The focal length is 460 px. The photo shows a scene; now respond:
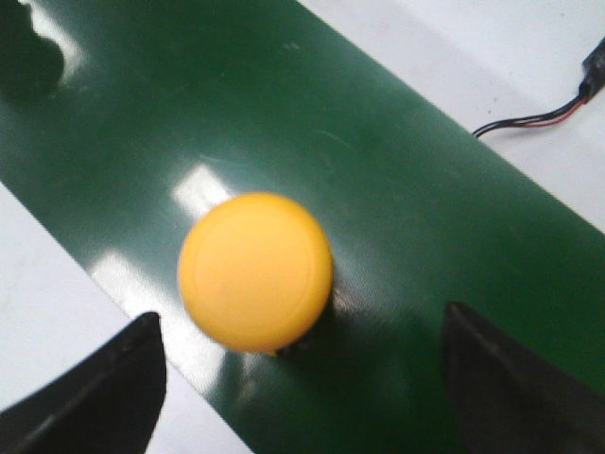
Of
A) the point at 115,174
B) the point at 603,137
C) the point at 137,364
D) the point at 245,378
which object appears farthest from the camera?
the point at 603,137

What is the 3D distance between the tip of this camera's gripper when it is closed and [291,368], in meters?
0.065

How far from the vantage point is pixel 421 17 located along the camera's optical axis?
0.285 metres

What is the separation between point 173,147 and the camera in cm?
20.1

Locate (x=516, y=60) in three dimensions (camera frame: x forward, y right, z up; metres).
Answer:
(0.275, 0.127, 0.091)

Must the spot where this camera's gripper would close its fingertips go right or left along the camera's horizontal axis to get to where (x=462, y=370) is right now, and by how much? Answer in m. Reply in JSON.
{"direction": "right", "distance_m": 0.032}

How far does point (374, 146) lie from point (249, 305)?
10.4 cm

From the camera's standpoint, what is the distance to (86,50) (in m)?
0.215

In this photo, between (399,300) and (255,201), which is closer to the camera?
(255,201)

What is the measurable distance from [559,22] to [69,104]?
10.78 inches

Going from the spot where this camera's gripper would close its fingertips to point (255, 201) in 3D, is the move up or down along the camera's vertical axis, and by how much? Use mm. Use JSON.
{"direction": "up", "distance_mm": 36}

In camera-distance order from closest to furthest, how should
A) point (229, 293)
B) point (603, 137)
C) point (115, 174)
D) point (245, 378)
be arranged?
1. point (229, 293)
2. point (245, 378)
3. point (115, 174)
4. point (603, 137)

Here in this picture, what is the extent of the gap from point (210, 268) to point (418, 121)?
11.8 centimetres

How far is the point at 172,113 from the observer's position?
20.5 centimetres

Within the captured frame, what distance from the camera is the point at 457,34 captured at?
0.281m

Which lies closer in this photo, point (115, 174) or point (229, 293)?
point (229, 293)

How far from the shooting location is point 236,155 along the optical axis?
19.8cm

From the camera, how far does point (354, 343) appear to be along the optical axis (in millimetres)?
176

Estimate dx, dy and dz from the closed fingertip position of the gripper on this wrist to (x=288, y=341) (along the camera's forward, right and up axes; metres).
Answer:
(-0.001, -0.006, 0.001)

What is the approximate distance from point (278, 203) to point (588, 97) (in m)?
0.228

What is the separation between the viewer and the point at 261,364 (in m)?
0.177

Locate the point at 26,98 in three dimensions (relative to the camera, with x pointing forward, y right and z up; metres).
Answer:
(0.212, -0.123, 0.053)

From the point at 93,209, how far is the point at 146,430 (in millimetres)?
121

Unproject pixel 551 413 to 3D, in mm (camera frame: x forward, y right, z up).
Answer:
(69, 37, -29)

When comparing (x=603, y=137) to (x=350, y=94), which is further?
(x=603, y=137)

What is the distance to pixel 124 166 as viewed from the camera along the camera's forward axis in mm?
200

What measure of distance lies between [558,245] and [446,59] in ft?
0.473
